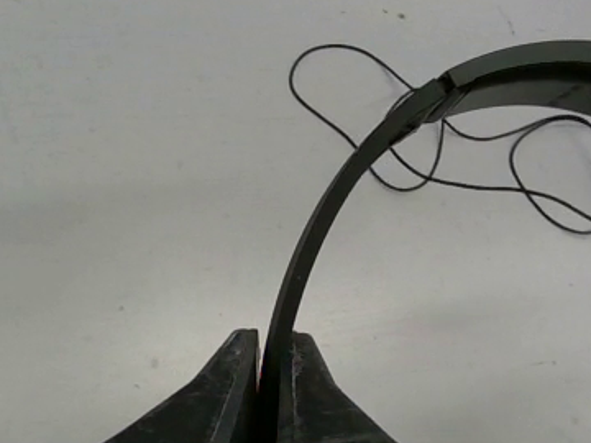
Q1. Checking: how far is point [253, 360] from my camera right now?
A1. Looks like 122 millimetres.

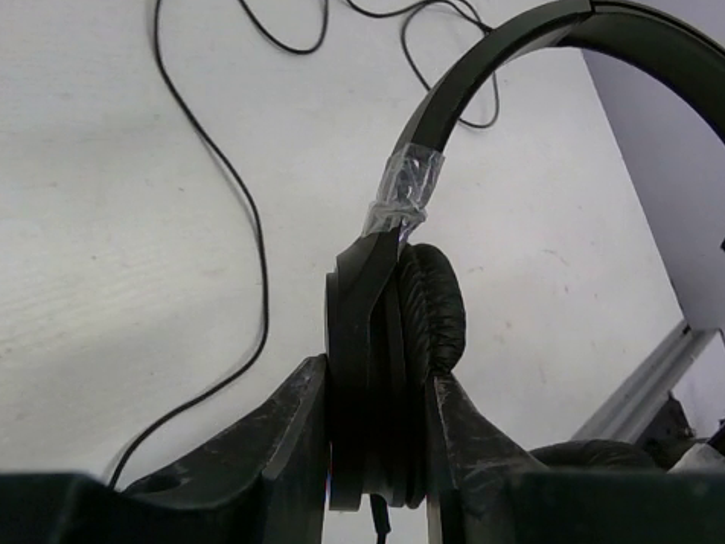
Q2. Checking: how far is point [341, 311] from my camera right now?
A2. Looks like 135 millimetres.

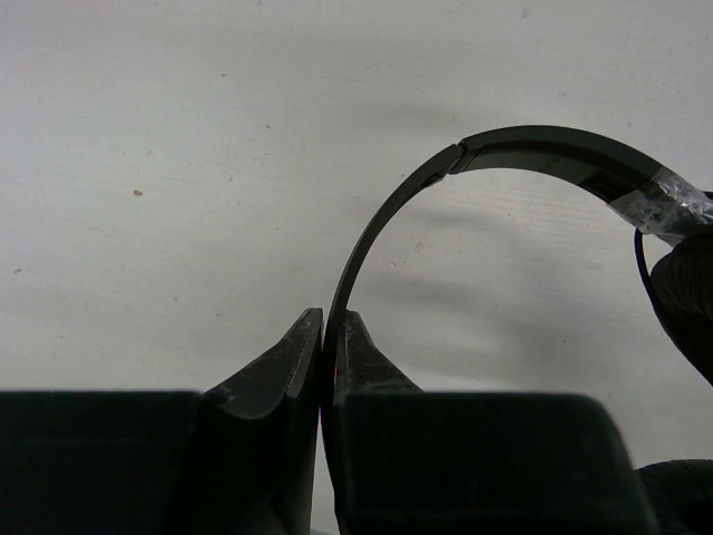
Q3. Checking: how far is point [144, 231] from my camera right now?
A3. Looks like 311 millimetres.

